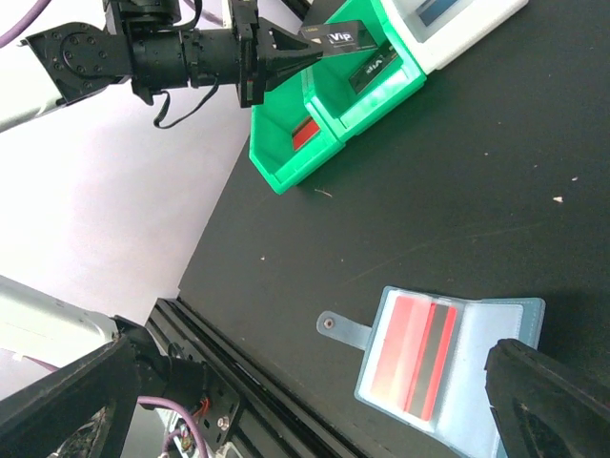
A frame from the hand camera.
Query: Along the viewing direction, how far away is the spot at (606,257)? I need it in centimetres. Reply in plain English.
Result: The depth is 23.7 cm.
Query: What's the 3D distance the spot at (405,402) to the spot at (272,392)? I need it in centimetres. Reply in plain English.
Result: About 18.2 cm.
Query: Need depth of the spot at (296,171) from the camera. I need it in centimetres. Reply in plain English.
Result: About 49.8 cm.
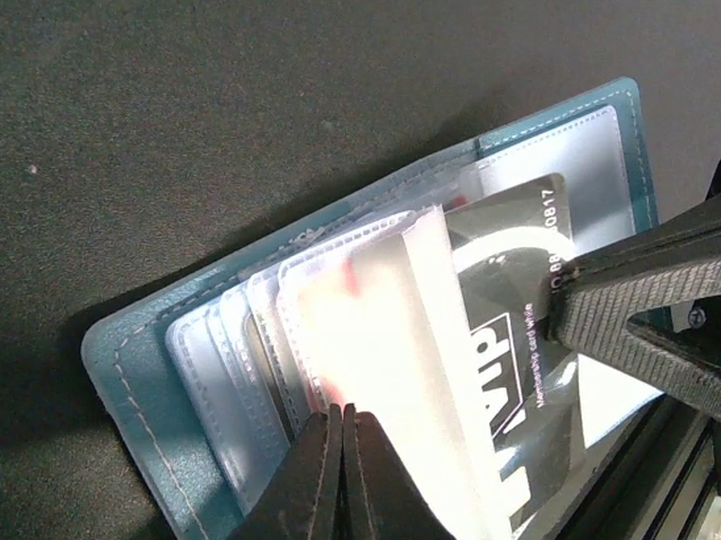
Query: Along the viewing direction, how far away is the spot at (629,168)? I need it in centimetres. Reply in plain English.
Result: The depth is 14.7 cm.
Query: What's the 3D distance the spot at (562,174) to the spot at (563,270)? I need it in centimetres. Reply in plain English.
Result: About 2.6 cm.
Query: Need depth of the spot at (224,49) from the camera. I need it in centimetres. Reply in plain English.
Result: About 9.2 cm.
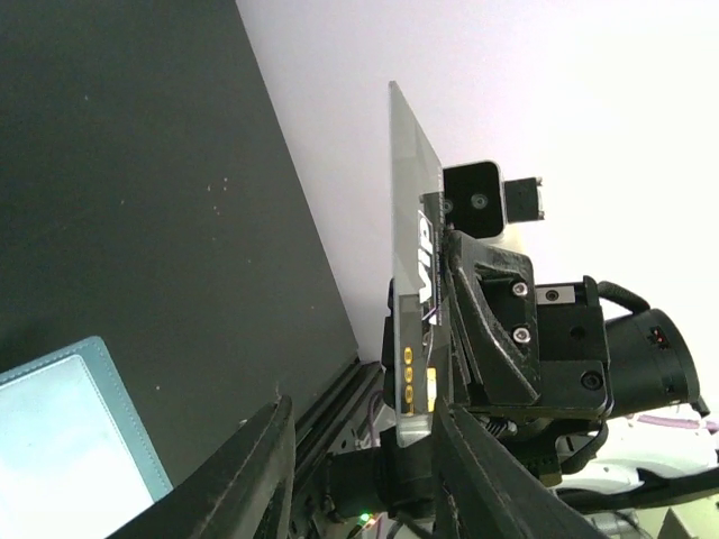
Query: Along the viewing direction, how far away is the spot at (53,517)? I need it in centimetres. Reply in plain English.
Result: The depth is 20.2 cm.
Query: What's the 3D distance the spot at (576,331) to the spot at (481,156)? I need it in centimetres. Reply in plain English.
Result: About 52.8 cm.
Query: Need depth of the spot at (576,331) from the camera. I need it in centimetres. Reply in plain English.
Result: About 20.2 cm.
